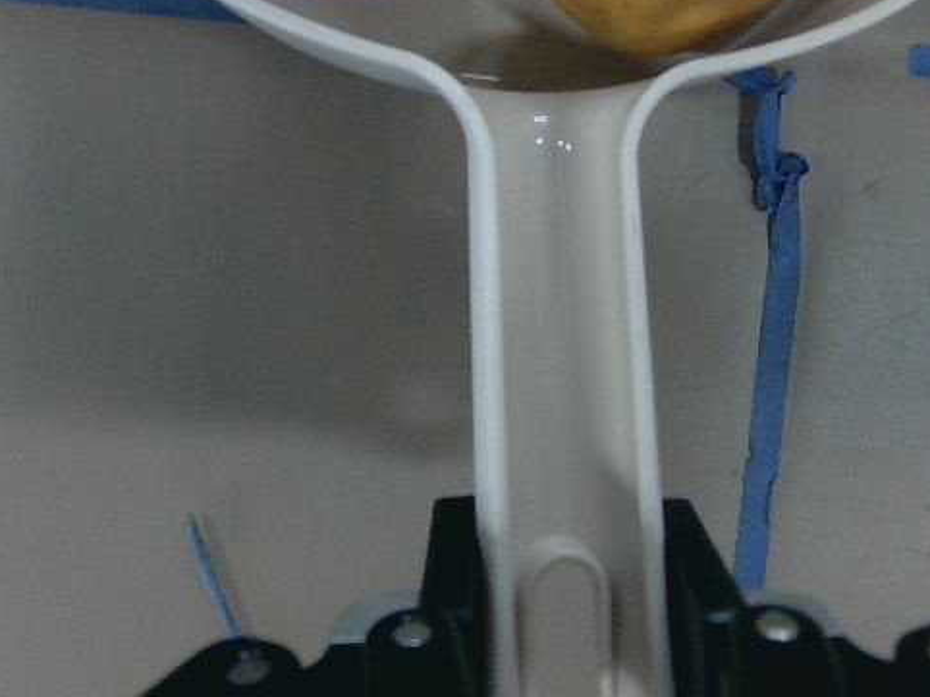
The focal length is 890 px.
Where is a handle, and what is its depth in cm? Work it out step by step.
Location: (568, 460)
Edges: (476, 397), (651, 388)
Size in the image = √((651 − 476)² + (397 − 388)²) = 175 px
Actual size ≈ 2.8 cm
Distance = focal length × actual size ÷ size in the image = 890 × 2.8 ÷ 175 = 14.2 cm
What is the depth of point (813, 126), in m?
0.256
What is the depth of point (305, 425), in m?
0.252
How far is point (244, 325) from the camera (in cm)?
24.9
